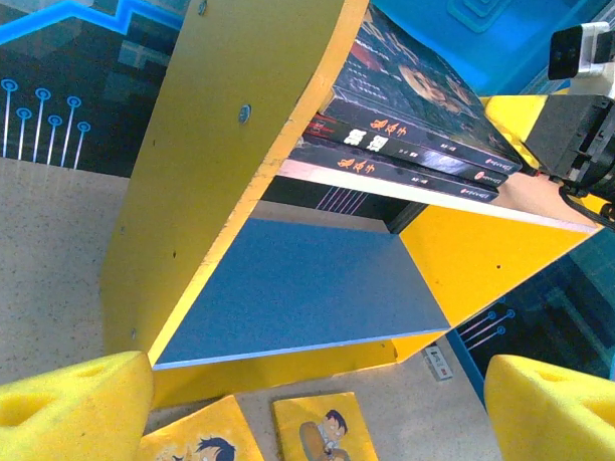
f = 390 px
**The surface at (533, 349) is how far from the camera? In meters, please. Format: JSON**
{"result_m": 0.79}

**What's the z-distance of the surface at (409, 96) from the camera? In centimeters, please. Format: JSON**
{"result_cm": 25}

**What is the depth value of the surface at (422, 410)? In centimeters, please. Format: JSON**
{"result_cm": 69}

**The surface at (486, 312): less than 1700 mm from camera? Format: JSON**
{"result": true}

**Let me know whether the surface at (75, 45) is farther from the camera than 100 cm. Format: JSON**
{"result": false}

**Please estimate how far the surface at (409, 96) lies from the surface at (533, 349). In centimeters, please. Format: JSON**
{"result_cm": 74}

